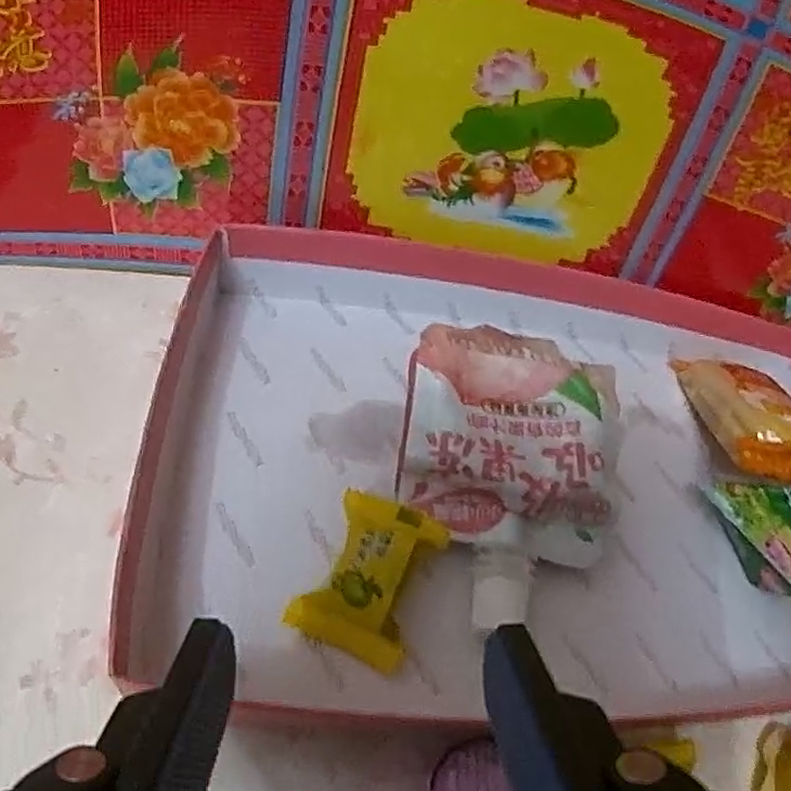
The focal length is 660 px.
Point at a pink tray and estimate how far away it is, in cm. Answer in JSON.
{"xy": [208, 333], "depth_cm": 23.4}
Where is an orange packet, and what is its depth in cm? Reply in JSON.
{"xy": [760, 415], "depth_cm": 20.4}
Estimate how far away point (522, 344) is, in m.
0.212
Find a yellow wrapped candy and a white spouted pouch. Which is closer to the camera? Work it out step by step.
Yellow wrapped candy: at (366, 582), depth ≈ 17.3 cm
White spouted pouch: at (507, 453), depth ≈ 19.3 cm
Depths: 17.3 < 19.3
Closer: yellow wrapped candy
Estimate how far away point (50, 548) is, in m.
0.183
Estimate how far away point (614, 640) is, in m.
0.192
